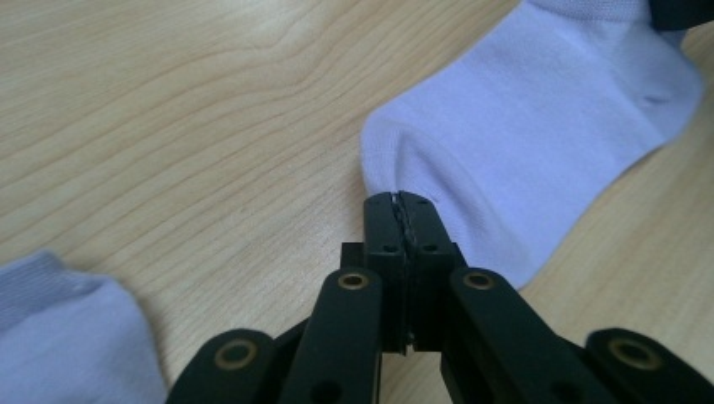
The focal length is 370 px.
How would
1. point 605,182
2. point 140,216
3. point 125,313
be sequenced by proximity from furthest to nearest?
point 605,182
point 140,216
point 125,313

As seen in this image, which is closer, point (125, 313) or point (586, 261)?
point (125, 313)

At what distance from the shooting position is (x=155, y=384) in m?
0.102

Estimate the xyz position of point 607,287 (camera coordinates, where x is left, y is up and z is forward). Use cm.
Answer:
(-9.2, -3.1, 13.2)

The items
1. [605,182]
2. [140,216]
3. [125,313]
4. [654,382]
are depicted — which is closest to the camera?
[654,382]

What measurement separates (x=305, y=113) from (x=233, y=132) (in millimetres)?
30

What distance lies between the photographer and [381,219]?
8.8cm

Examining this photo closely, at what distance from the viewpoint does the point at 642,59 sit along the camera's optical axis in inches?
6.44

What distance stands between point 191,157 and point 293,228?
48 millimetres

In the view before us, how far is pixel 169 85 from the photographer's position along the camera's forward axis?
5.82 inches

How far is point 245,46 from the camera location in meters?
0.161

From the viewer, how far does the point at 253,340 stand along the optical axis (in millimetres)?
58

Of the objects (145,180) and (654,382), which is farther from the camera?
(145,180)

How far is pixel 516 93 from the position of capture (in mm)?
156

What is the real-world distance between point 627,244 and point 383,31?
0.139 meters

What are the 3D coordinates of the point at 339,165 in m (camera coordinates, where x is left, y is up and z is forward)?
(0.006, 0.014, 0.141)

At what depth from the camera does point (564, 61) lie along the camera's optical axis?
6.14 inches

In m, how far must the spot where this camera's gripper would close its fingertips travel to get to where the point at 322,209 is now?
0.030

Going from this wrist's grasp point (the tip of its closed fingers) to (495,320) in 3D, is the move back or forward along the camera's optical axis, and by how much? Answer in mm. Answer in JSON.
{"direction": "back", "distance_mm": 54}

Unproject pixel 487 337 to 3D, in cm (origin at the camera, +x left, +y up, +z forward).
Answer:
(-2.0, -2.1, 5.5)

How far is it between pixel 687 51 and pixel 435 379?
0.213 meters

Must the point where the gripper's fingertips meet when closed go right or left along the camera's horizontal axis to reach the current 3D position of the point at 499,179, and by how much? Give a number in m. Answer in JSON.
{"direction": "right", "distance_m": 0.042}

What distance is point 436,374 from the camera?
113mm

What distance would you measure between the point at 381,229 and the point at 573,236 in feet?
0.304

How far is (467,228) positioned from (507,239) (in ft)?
0.043

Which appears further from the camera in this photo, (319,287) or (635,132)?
(635,132)

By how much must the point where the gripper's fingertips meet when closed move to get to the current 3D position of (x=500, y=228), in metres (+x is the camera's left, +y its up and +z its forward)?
(-0.037, -0.002, 0.006)
